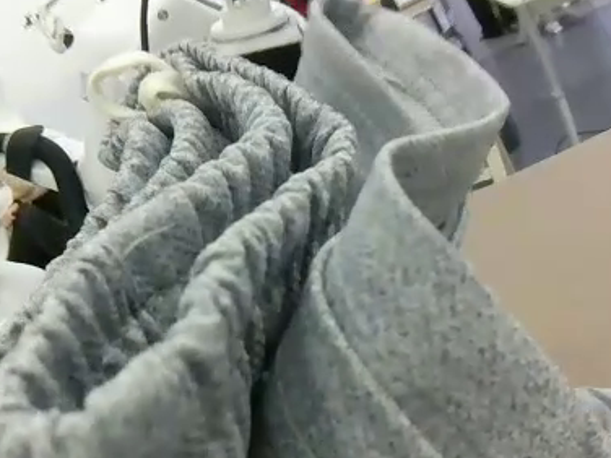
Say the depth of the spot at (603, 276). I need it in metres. 0.517 m
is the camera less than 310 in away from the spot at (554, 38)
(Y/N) Y
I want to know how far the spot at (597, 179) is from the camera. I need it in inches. 25.5 in
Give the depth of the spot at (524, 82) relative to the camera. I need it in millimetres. 3212 mm
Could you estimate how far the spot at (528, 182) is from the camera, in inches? 28.3 in
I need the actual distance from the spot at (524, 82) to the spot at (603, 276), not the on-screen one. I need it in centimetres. 301.0 cm
